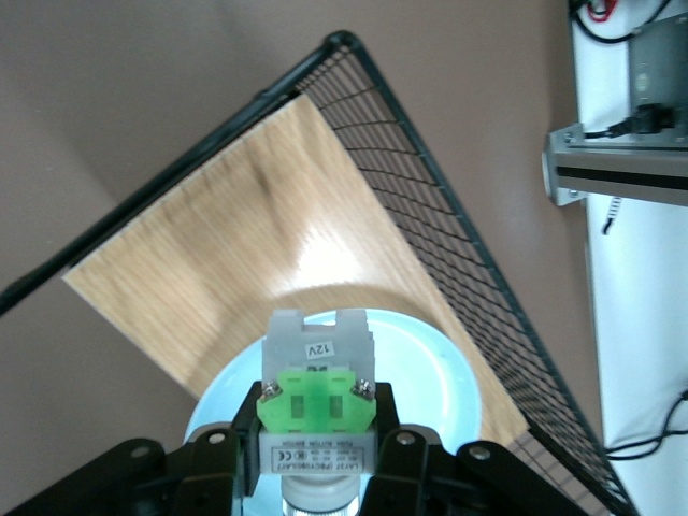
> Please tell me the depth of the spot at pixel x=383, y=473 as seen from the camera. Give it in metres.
0.10 metres
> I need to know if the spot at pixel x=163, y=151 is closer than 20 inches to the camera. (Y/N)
Y
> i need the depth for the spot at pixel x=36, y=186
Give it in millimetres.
330 millimetres
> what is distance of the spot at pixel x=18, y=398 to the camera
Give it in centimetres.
37 centimetres
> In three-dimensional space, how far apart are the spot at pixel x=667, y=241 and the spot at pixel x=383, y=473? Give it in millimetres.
585 millimetres
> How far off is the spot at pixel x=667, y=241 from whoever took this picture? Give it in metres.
0.52 metres
